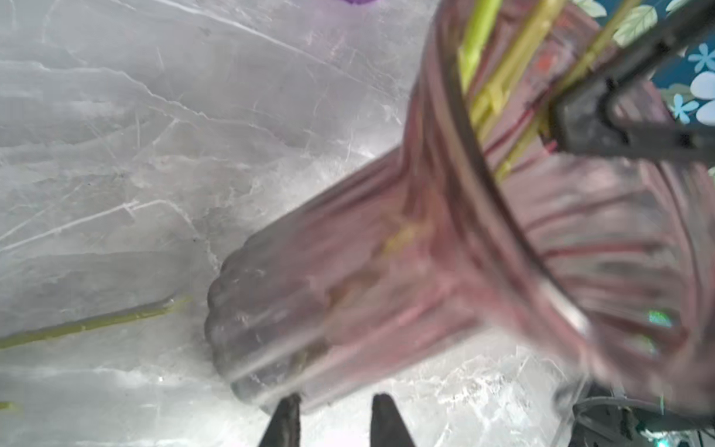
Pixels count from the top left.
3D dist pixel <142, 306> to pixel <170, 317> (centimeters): 1.7
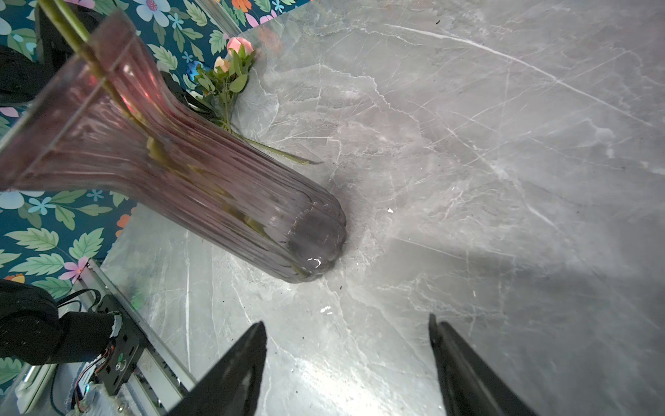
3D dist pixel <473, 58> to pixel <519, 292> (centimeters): 23.9
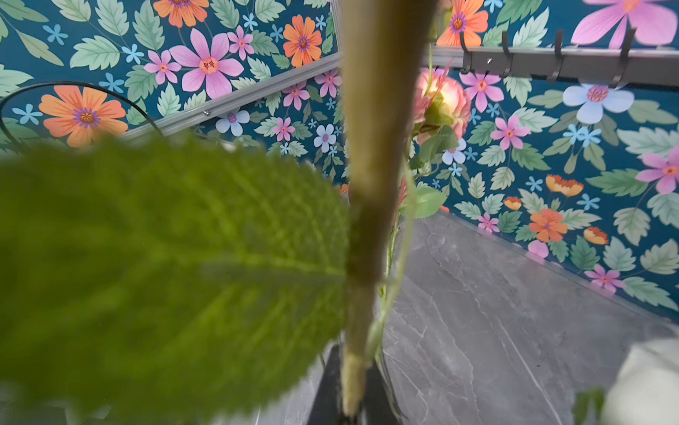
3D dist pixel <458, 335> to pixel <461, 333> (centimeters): 0.8
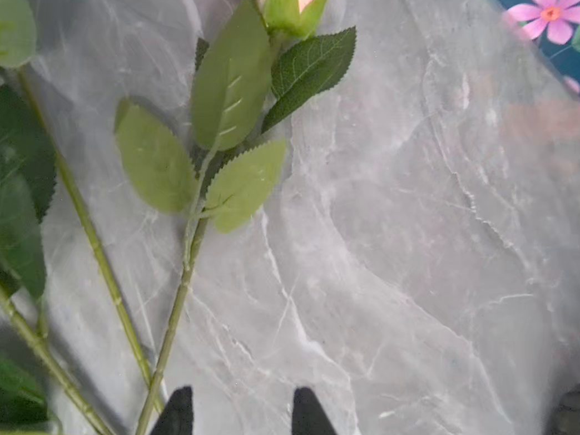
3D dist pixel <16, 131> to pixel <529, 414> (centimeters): 36.9
